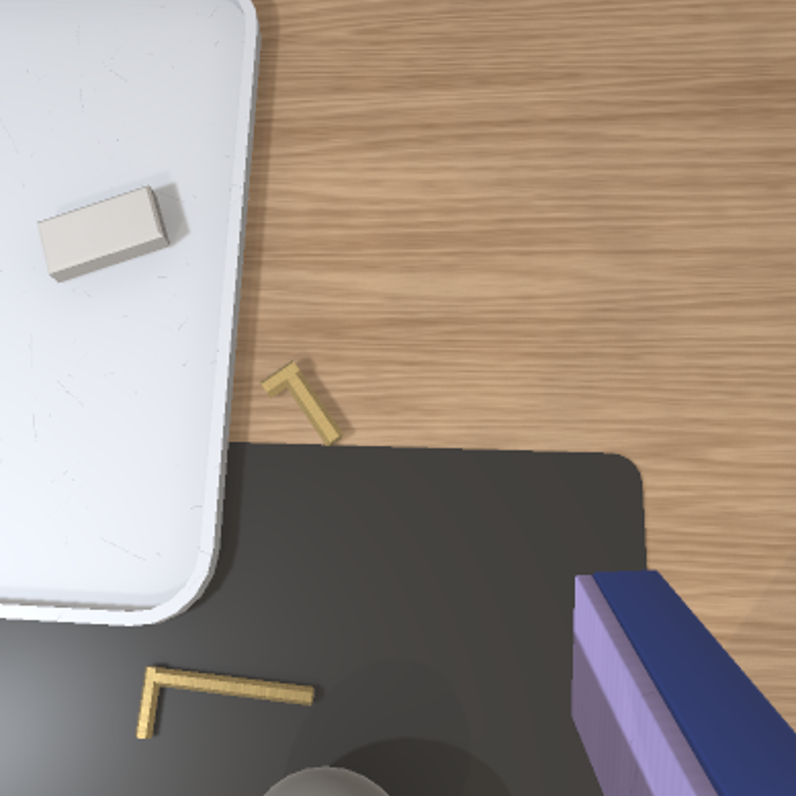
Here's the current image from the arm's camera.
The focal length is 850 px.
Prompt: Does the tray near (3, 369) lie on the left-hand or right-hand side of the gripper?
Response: Left.

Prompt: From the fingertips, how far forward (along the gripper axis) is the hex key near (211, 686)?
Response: 6.7 in.

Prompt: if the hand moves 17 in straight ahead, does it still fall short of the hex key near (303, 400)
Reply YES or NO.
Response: NO.

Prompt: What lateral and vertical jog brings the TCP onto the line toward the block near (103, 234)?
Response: Left by 2.7 in, up by 0.7 in.

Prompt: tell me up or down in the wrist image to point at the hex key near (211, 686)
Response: Down.

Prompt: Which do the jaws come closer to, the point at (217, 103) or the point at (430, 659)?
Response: The point at (430, 659).

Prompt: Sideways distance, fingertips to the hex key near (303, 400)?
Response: Right by 0.5 in.

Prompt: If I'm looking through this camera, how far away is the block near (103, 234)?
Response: 13.5 in.

